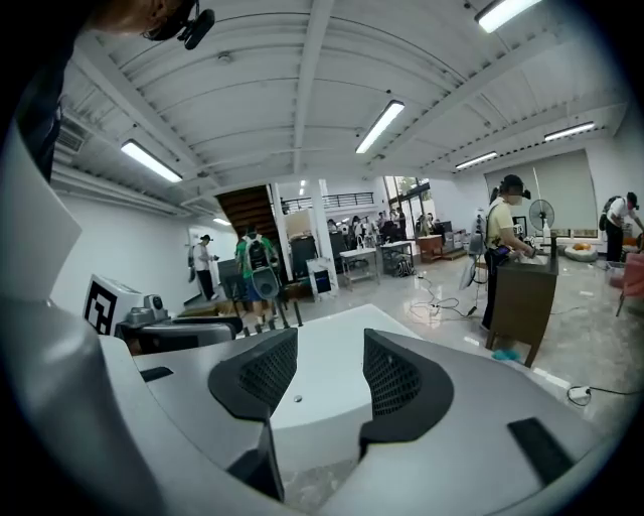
### Compute the norm of the vector from the tub at <322, 369> to point <222, 336>. Roughly is fine. Spell it out.
Sixty-eight centimetres

### Compute the norm of the vector from point <354, 255> to point <299, 229>. Roughly is fine. Spell it out.
Two hundred thirty-three centimetres

### Compute the norm of the vector from point <338, 338> to point <267, 213>. Roughly is fine. Spell it out.
Four hundred eight centimetres

### Compute the norm of the vector from point <202, 340> to point <299, 126>. Roughly is fine. Spell it out.
Two hundred forty-four centimetres

### Estimate depth: point <222, 336>. Roughly is fine. Spell it out.
Twelve centimetres

